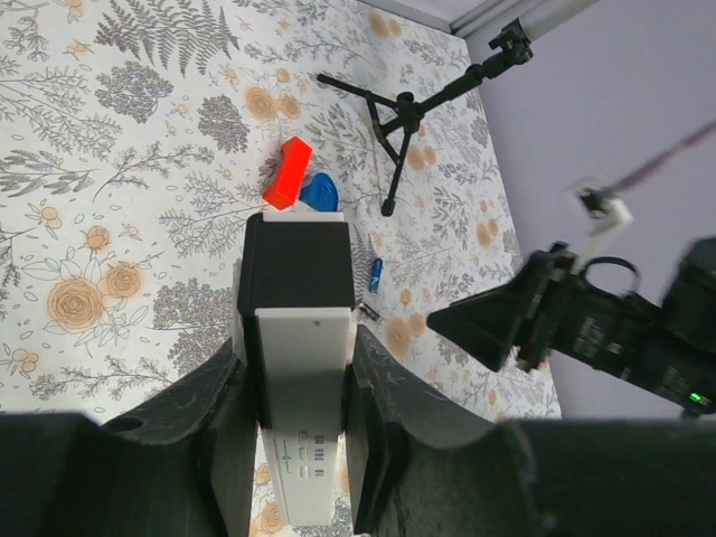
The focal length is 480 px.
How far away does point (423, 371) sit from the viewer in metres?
0.61

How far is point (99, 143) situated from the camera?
38.2 centimetres

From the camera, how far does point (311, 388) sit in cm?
11.2

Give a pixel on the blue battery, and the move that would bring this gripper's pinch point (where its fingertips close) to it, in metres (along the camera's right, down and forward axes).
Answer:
(376, 274), offset (0.036, -0.013, 0.434)

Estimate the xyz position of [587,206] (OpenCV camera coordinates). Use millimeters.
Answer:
(166, -45, 366)

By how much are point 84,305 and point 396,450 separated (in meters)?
0.36

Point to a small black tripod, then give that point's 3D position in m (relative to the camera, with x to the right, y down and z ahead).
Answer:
(410, 112), at (0.061, -0.188, 0.591)

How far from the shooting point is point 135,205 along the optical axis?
1.293 feet

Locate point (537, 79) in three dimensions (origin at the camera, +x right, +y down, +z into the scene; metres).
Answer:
(0.301, -0.319, 0.843)

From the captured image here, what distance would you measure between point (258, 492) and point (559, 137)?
722 millimetres

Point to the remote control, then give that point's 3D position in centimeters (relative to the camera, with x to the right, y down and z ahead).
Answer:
(303, 380), at (-1.3, 2.6, 11.0)

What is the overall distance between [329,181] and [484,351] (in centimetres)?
25.8

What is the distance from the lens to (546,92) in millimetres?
836

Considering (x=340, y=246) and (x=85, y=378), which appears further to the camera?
(x=85, y=378)

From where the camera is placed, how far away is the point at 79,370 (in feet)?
1.11

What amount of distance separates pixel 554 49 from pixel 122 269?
2.514 feet

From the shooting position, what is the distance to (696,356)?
0.34m

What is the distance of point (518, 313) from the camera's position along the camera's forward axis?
1.250ft

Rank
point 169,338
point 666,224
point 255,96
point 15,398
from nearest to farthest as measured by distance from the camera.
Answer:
point 15,398 → point 169,338 → point 255,96 → point 666,224

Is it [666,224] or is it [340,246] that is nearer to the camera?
[340,246]
